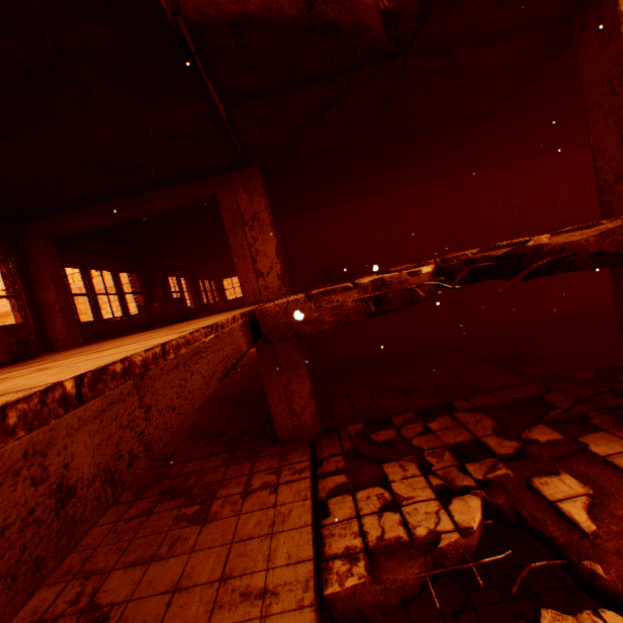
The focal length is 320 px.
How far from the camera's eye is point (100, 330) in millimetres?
8374

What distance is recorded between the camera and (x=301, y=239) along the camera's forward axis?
11.5 m

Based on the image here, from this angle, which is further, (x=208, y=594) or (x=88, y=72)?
(x=208, y=594)

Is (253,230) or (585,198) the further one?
(585,198)

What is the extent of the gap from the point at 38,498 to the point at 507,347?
36.6 feet

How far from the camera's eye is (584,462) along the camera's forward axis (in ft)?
14.6

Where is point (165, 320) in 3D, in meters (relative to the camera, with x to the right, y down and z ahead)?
(-3.00, 0.18, 6.60)

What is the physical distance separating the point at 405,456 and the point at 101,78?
6.47 meters

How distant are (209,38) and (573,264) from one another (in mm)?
3841

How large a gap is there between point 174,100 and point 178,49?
0.81 m

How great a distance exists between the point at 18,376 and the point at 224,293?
20.8 metres

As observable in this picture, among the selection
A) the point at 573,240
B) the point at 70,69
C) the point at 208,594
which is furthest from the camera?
the point at 208,594

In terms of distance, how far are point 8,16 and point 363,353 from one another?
10960mm

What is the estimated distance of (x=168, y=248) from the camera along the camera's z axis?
37.5 feet

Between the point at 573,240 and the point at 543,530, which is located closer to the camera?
the point at 573,240

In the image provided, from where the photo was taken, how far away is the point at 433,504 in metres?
4.28

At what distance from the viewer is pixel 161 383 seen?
4.01ft

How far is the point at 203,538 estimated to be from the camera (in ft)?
14.7

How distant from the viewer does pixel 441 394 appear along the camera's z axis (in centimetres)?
745

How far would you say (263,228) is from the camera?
6.56m

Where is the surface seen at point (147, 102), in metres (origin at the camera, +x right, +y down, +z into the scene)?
(-1.96, -2.48, 3.85)

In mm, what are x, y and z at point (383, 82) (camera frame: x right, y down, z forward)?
(1037, -3297, 4723)

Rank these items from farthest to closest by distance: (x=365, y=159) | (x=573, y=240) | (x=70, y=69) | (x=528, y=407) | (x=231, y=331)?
(x=365, y=159) → (x=528, y=407) → (x=70, y=69) → (x=573, y=240) → (x=231, y=331)
